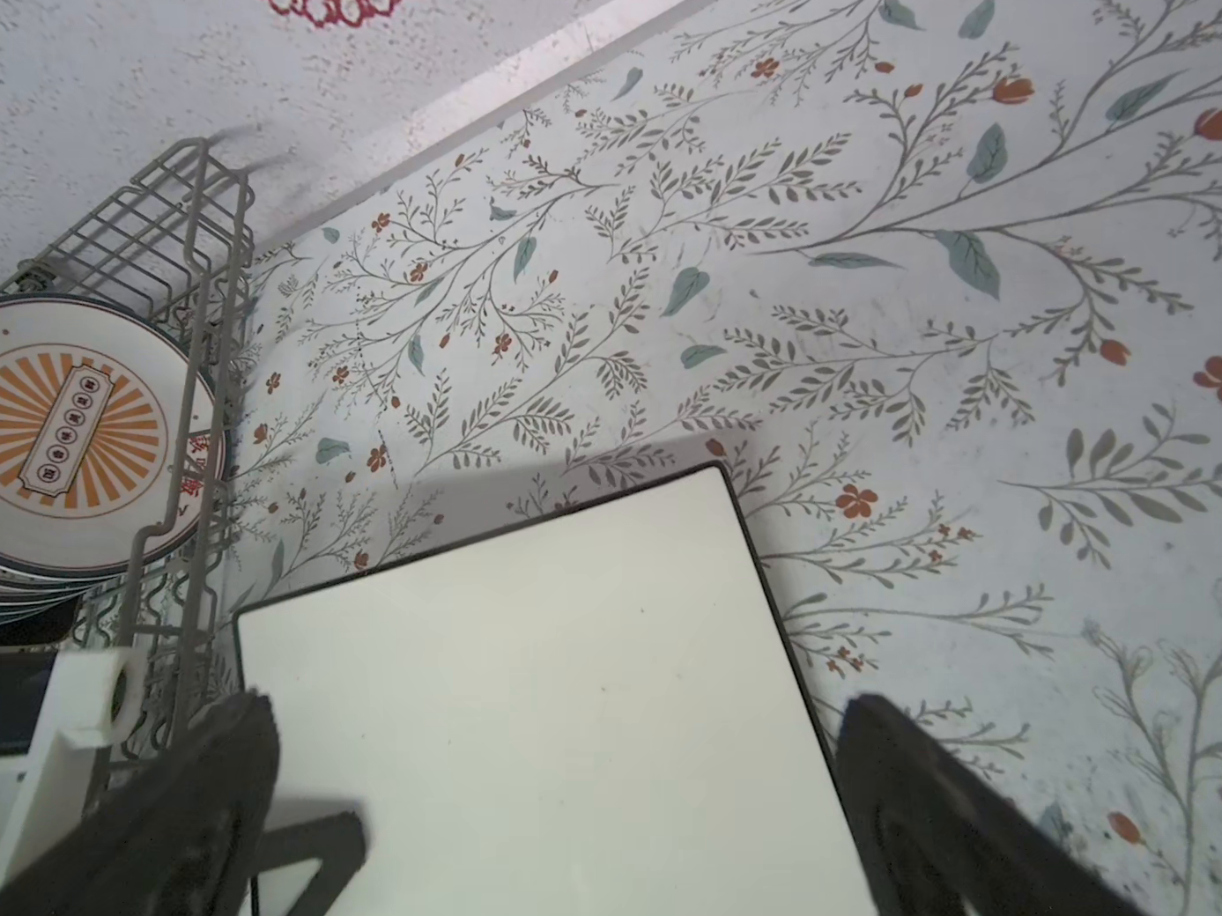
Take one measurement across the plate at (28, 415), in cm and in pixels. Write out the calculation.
Actual span: about 17.3 cm
Opposite edges: (14, 571), (84, 299)
Apparent span = sqrt((84 - 14)^2 + (571 - 299)^2) = 281 px
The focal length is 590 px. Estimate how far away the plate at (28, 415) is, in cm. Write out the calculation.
Distance = focal length * actual span / apparent span = 590 * 17.3 / 281 = 36.3 cm
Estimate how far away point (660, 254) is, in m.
0.342
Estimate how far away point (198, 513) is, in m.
0.417
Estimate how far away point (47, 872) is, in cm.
6.0
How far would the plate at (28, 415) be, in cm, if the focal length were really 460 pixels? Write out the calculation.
Distance = focal length * actual span / apparent span = 460 * 17.3 / 281 = 28.3 cm
